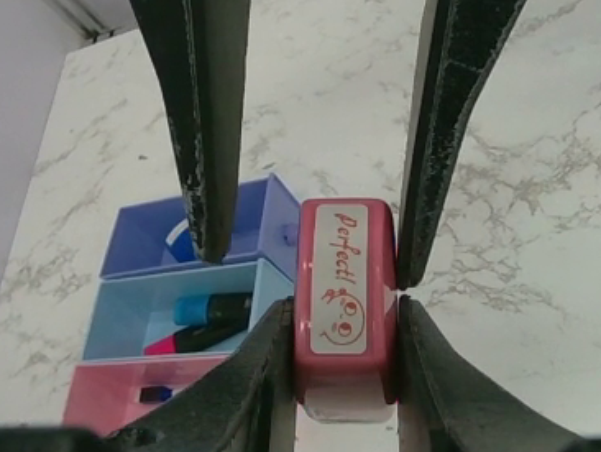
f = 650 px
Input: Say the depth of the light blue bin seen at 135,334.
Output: ~60.2 centimetres
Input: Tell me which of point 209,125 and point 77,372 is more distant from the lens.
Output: point 77,372
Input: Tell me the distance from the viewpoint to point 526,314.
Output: ~46.2 centimetres
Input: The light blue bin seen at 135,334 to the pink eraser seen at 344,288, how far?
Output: ~51.8 centimetres
